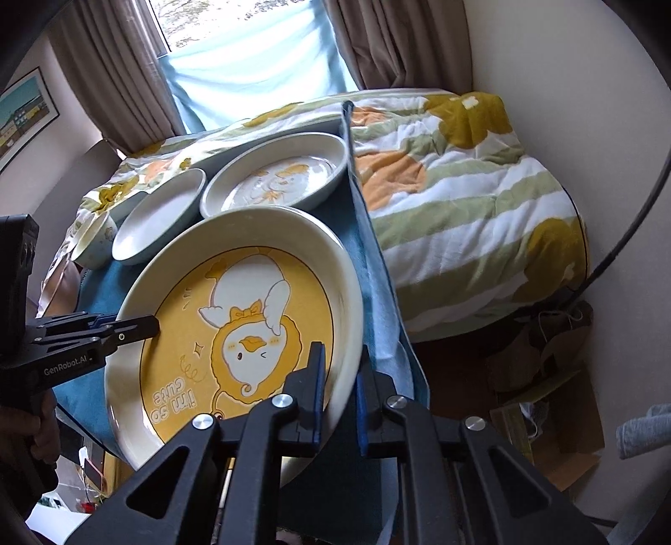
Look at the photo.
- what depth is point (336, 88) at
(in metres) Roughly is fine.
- Roughly 1.10 metres
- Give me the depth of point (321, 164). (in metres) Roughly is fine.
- Roughly 0.26 metres
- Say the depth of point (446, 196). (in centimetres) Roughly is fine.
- Roughly 44 centimetres
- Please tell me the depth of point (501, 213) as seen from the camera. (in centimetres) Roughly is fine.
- Roughly 40 centimetres
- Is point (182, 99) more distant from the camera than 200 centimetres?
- No
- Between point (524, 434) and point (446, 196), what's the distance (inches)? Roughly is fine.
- Roughly 23 inches
